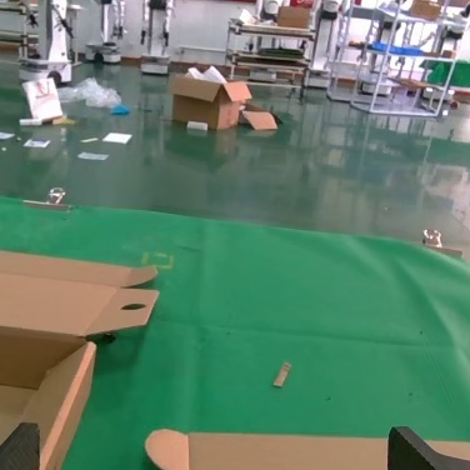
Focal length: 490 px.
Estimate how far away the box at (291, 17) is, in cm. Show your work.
Physical size ≈ 34.6 cm
Edges: (278, 17), (309, 17)
Apparent size = 309 - 278 = 31 px
Depth = focal length * physical size / apparent size = 490 * 34.6 / 31 = 546.9 cm
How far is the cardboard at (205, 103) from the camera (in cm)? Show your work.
Physical size ≈ 57.5 cm
Edges: (173, 100), (239, 107)
Apparent size = sqrt((239 - 173)^2 + (107 - 100)^2) = 66 px
Depth = focal length * physical size / apparent size = 490 * 57.5 / 66 = 426.9 cm
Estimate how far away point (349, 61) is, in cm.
560.2
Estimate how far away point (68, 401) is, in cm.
32.4
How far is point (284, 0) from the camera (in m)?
5.53
